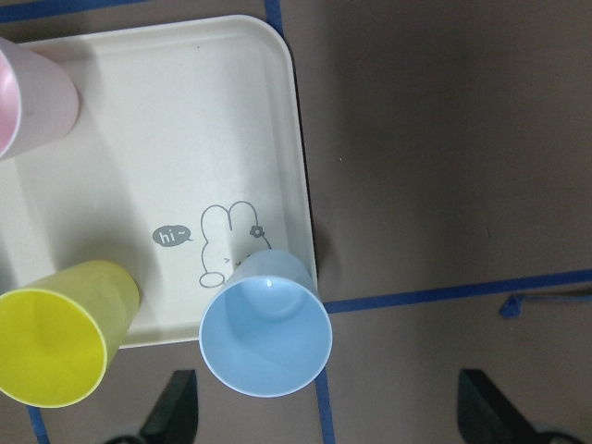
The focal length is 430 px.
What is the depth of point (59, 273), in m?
0.278
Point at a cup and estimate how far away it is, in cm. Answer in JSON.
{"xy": [65, 323], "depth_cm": 29.5}
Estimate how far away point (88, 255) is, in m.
0.320
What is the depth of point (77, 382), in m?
0.265
